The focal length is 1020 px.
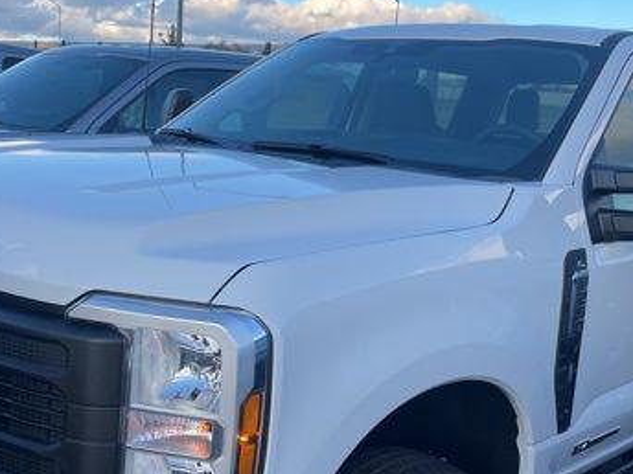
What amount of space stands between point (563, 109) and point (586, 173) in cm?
28

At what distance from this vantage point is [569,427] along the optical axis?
10.2 feet

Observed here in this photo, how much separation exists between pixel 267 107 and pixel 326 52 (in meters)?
0.44

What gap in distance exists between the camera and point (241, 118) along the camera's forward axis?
12.5ft

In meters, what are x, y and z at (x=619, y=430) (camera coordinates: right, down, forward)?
(1.03, 0.66, 3.46)

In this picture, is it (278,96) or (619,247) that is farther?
(278,96)

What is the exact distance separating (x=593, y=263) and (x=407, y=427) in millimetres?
777

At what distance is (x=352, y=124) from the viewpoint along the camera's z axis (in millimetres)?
3632

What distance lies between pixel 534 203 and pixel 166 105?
328cm

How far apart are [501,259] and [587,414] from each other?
793 millimetres

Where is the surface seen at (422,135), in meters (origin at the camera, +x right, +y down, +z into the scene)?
(0.35, -0.34, 3.45)

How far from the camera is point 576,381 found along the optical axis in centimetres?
306

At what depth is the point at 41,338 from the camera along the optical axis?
2012 mm

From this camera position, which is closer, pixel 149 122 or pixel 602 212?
pixel 602 212

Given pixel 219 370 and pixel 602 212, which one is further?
pixel 602 212

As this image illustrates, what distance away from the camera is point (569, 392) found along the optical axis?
9.94 feet

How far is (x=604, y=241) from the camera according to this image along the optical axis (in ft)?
10.2

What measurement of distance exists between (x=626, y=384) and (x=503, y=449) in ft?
2.32

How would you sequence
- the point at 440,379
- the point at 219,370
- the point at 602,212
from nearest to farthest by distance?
the point at 219,370, the point at 440,379, the point at 602,212

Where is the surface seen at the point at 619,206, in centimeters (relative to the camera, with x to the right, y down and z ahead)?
(97, -9, 331)

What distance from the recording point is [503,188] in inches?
112

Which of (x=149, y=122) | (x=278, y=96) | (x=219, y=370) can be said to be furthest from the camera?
(x=149, y=122)

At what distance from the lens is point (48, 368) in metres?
2.02
